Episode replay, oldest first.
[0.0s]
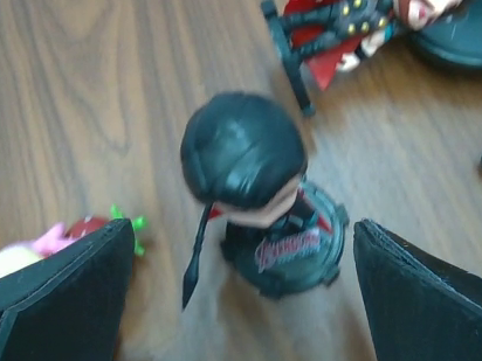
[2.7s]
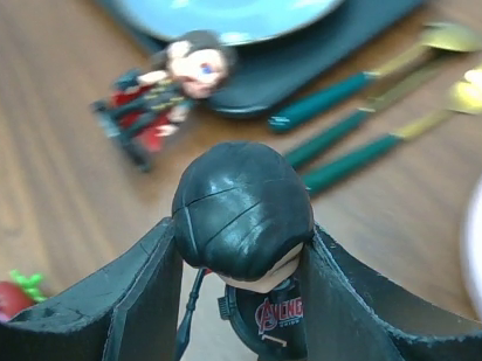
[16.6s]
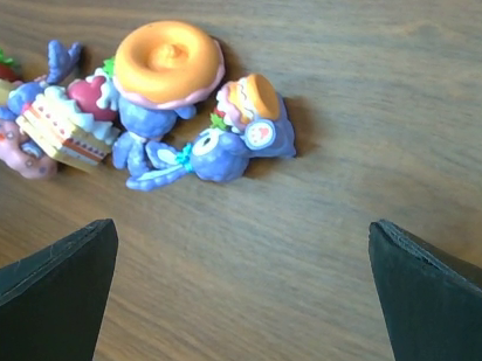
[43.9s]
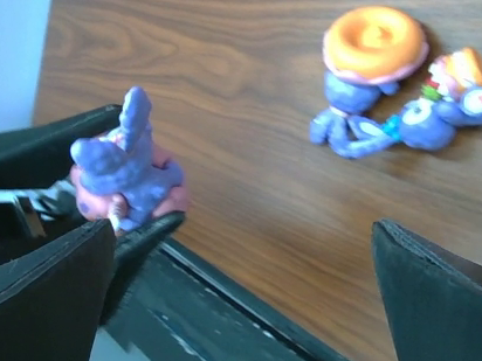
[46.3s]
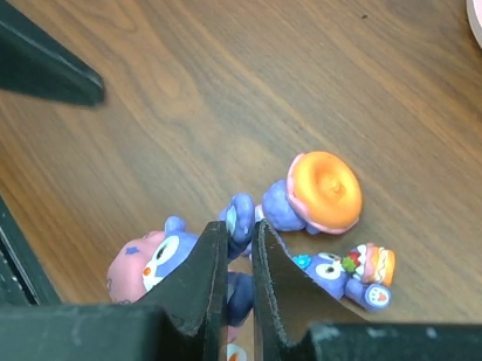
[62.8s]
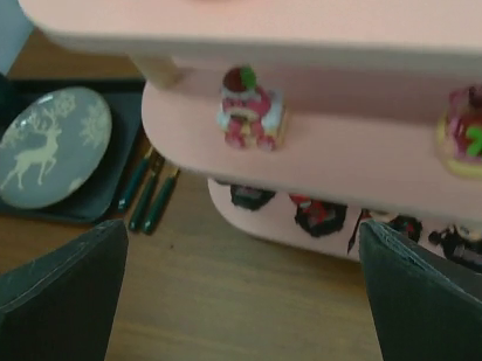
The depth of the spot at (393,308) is 4 inches.
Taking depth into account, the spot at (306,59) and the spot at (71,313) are 6 inches apart.
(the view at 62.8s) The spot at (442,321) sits 3 inches from the camera.
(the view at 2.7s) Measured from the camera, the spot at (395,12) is 14 inches away.
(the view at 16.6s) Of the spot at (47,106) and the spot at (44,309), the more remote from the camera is the spot at (47,106).
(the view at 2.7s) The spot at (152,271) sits 4 inches from the camera.
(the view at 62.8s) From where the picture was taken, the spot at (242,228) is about 21 inches away.
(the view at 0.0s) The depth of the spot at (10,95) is 11 inches.
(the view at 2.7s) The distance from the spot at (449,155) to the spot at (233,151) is 9 inches.
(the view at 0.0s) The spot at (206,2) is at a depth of 11 inches.
